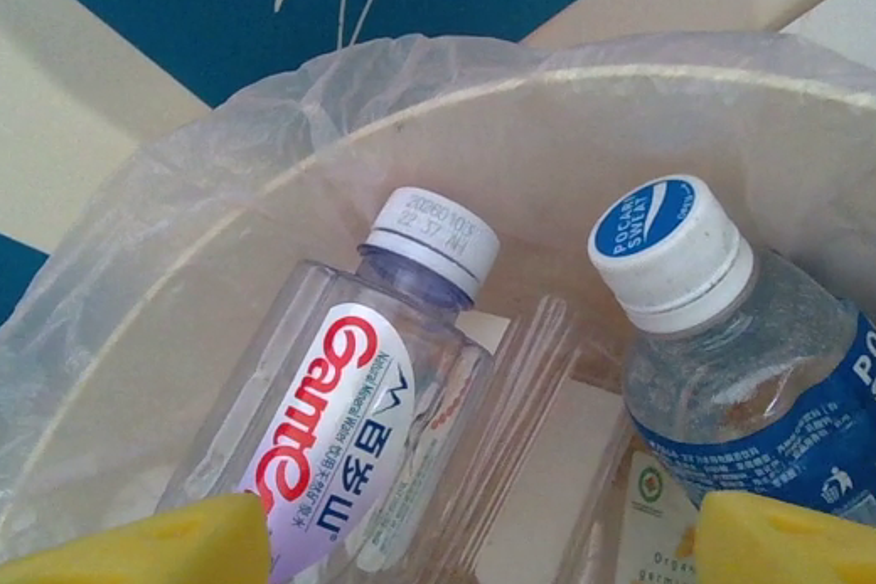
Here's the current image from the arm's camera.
To shift a digital zoom from framing the red-lettered bottle @ [344, 416] to framing the blue-labelled bottle @ [757, 384], which horizontal direction must the view pan in the image, left or right?
=> Right
To shift a zoomed-in viewing window from the red-lettered bottle @ [344, 416] over to the blue-labelled bottle @ [757, 384], would the window move left or right?
=> Right
